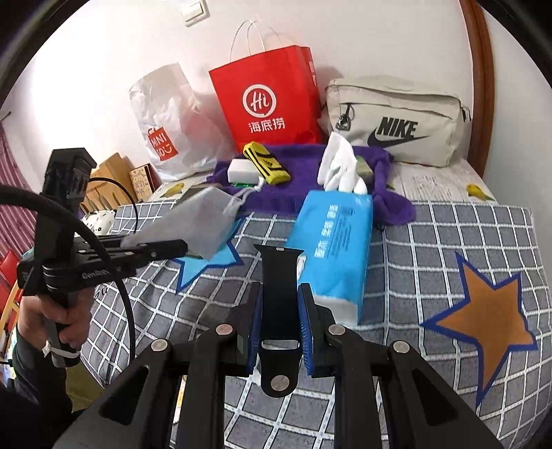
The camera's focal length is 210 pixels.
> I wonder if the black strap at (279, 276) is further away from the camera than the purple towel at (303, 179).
no
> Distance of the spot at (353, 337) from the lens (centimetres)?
It's 7.3 centimeters away.
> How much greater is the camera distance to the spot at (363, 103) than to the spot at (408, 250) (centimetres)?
12.4 centimeters farther.
